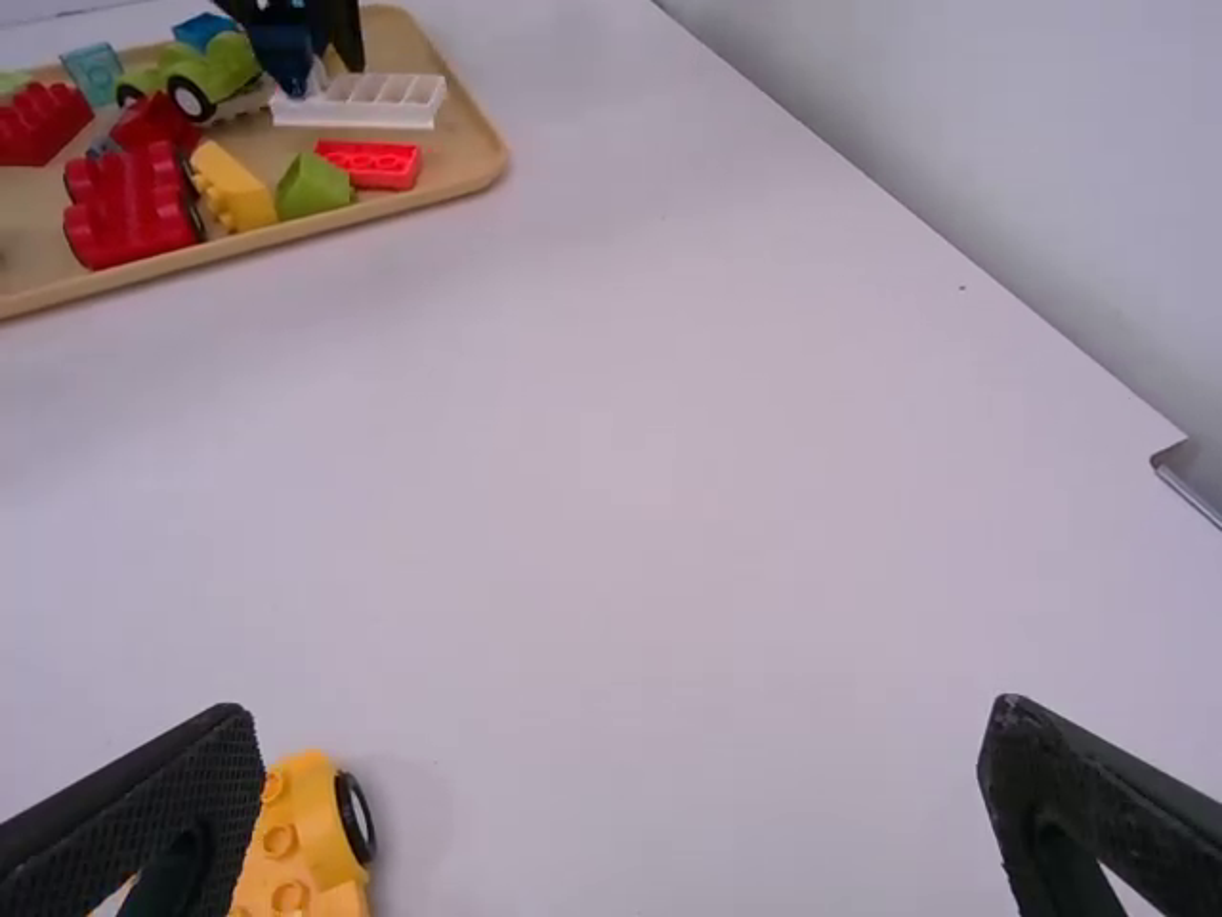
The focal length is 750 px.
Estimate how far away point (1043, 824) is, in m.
0.081
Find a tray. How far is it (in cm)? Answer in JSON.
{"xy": [464, 157], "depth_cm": 46.1}
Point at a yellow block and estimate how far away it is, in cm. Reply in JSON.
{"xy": [235, 195], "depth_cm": 39.9}
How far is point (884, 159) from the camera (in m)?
0.471
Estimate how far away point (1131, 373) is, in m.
0.369
